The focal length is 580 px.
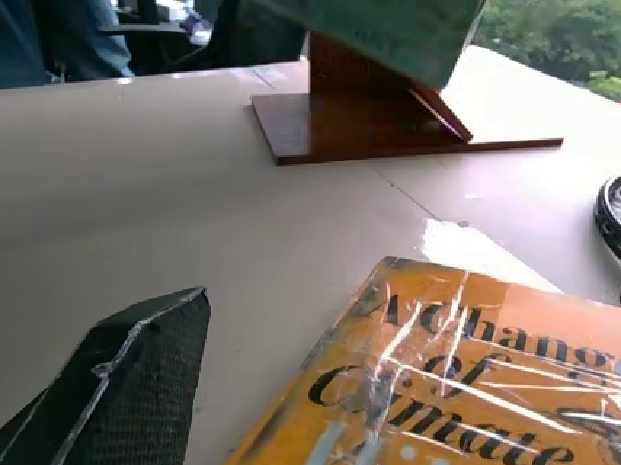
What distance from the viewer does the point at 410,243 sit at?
0.410 meters

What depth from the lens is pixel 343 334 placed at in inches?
11.78

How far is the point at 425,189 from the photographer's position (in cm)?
48.1

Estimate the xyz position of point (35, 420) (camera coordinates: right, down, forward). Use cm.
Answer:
(-3.0, 2.1, 6.6)

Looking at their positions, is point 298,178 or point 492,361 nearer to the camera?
point 492,361

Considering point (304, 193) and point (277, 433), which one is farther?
point (304, 193)

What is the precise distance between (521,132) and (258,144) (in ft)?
0.889

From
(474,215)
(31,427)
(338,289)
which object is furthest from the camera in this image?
(474,215)

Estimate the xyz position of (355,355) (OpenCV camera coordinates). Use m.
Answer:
(0.023, 0.061, 0.285)

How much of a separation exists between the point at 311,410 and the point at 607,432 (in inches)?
5.10

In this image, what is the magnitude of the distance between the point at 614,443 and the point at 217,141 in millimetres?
437

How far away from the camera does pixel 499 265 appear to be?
0.385 metres

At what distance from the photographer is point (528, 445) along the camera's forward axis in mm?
234

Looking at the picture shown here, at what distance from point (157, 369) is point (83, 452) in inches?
0.80

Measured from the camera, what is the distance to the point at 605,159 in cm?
53.7

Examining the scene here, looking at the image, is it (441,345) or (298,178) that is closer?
(441,345)

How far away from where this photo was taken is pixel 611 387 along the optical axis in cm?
25.9

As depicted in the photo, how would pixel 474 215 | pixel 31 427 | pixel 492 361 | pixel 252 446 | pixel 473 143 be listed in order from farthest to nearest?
pixel 473 143 → pixel 474 215 → pixel 492 361 → pixel 252 446 → pixel 31 427

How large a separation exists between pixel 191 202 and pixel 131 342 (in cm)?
39.3

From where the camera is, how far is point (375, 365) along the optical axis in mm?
277

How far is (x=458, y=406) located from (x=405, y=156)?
327mm

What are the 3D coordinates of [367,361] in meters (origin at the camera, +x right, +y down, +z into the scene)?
(0.028, 0.063, 0.281)

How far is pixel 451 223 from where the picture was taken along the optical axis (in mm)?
434
